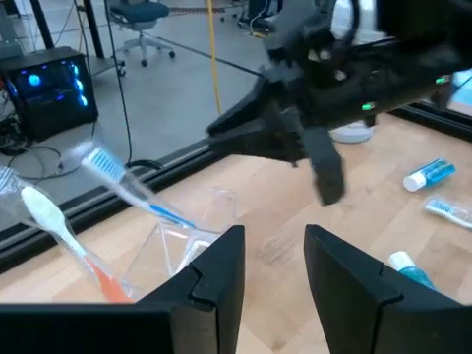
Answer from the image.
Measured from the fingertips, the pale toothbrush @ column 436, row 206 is 398 mm away.
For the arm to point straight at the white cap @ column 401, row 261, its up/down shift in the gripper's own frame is 137 mm down.
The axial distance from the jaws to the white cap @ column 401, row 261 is 186 mm.
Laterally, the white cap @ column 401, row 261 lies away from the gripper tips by 154 mm to the right.
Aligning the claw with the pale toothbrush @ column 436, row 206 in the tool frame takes 245 mm to the right and 122 mm down.
